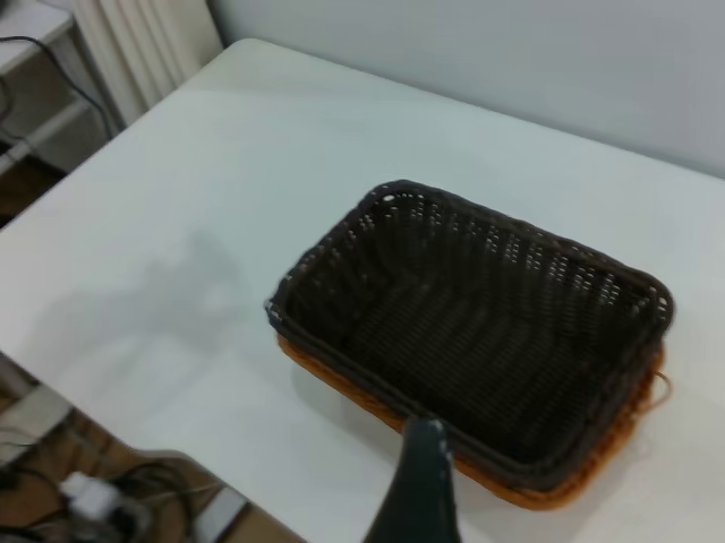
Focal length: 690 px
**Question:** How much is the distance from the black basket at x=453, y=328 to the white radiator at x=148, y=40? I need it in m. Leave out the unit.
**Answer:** 0.787

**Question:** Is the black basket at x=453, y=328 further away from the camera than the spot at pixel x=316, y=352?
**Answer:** Yes.

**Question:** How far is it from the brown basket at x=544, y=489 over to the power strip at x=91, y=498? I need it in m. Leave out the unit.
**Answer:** 1.220

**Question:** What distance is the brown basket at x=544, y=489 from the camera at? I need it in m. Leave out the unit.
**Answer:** 0.497

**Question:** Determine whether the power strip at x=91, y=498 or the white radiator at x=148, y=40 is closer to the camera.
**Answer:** white radiator

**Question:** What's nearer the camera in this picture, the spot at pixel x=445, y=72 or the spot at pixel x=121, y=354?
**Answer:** spot at pixel x=121, y=354

